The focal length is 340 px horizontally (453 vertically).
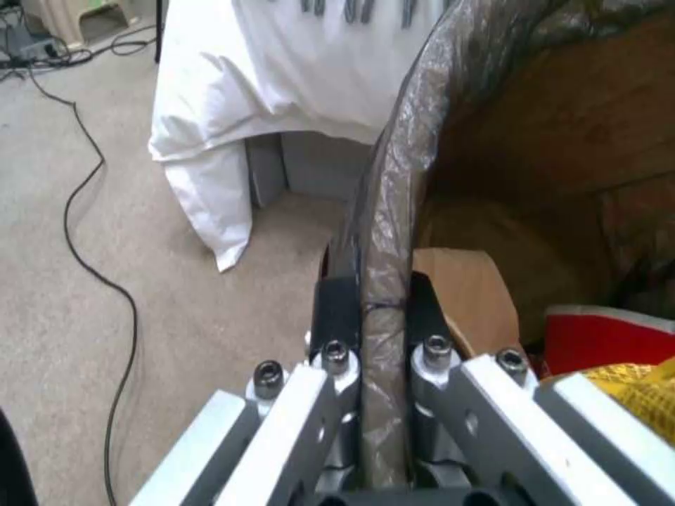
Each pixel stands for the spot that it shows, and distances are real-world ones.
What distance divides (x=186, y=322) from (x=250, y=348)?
14.6 cm

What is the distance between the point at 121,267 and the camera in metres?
0.78

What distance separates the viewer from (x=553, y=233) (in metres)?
0.25

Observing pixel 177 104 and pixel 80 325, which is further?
pixel 80 325

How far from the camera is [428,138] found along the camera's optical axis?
0.12 metres

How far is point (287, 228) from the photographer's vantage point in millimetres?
833

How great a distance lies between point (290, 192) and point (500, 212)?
27.86 inches

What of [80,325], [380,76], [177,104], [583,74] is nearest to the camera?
[583,74]

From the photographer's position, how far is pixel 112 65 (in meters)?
1.38

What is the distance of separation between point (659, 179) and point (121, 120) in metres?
1.35

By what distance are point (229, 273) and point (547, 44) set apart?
0.71 meters

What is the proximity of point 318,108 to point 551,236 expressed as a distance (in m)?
0.46

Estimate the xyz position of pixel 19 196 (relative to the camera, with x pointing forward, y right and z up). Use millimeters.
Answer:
(925, -864, 119)

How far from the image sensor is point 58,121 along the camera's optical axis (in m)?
1.14

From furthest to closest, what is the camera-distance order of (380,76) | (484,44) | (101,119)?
1. (101,119)
2. (380,76)
3. (484,44)

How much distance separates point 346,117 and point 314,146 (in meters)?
0.19

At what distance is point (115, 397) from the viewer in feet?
1.99

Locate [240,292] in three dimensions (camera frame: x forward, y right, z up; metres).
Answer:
(0.735, -0.203, -0.060)

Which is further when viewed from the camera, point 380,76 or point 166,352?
point 166,352

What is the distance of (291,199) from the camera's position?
89.5cm

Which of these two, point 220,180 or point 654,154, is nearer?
point 654,154

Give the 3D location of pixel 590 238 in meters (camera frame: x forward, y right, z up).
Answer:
(0.245, 0.185, 0.009)

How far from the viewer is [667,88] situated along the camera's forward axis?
0.16 m
